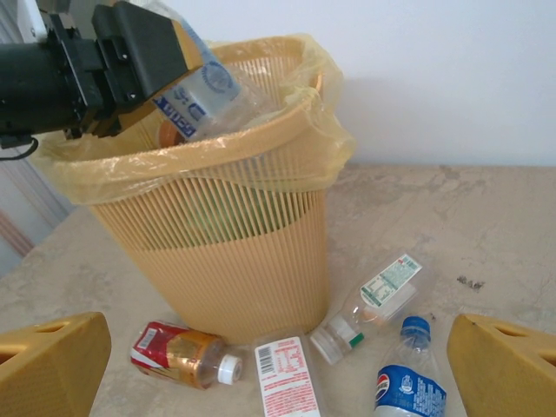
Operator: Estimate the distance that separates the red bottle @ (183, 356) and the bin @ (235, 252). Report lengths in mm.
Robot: About 162 mm apart.
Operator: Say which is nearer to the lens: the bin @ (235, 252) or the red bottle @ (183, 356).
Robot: The bin, by the look of it.
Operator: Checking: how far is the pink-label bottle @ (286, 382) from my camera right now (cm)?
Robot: I'd estimate 34.8 cm.
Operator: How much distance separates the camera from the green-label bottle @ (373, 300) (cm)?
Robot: It's about 38.7 cm away.
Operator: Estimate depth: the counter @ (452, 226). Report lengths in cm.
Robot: Around 52.3 cm.
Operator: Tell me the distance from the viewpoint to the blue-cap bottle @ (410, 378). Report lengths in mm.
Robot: About 329 mm.
